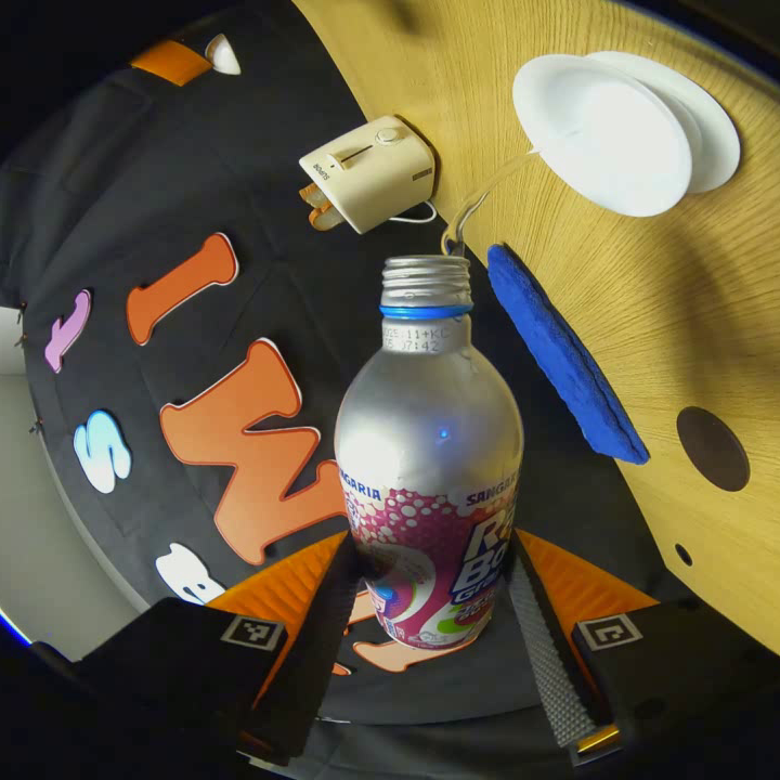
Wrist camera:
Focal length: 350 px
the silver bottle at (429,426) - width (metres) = 0.051
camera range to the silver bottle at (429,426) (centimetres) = 8.3
